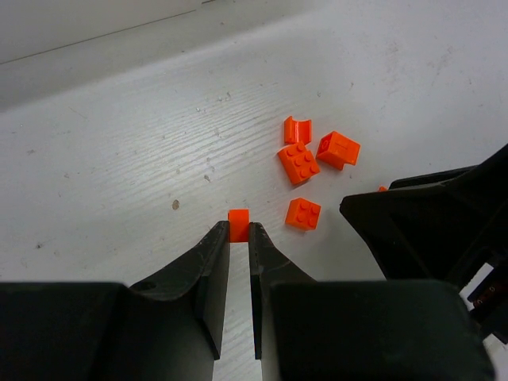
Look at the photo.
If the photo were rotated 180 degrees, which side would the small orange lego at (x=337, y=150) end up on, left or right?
Left.

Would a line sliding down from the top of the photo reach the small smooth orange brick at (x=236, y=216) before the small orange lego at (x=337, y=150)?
No.

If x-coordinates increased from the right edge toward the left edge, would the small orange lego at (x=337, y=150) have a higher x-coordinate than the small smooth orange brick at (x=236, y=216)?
No.

